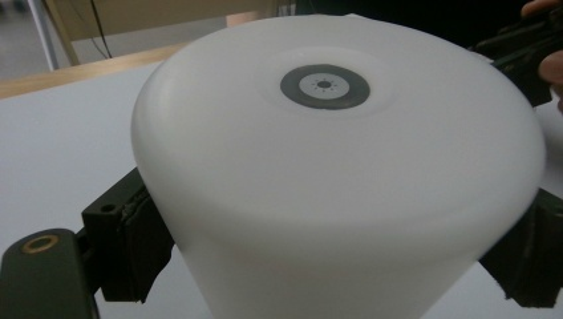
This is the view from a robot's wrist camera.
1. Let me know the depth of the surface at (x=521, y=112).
About 2.5 inches
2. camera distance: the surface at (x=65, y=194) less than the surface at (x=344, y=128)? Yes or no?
No
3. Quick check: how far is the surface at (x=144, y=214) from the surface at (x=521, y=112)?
About 3.6 inches
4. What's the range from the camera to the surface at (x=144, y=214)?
About 2.8 inches
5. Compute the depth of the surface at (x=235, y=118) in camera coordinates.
About 2.5 inches
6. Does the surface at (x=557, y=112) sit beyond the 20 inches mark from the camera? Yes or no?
No
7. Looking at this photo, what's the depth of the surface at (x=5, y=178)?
About 8.7 inches
